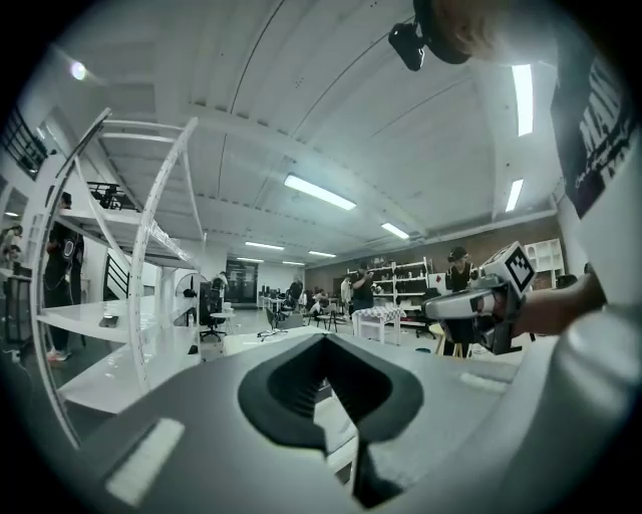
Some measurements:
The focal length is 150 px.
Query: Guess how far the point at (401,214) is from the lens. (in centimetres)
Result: It's about 310.4 centimetres away.
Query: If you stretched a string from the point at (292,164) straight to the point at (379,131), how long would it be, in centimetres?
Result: I'd say 122.4 centimetres.
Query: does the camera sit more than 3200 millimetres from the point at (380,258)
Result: Yes.
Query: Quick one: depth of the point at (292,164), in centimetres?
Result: Somewhere near 192.0 centimetres.
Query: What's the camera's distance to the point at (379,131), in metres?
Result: Around 1.346 metres.
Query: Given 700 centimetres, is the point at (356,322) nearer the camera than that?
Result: Yes.
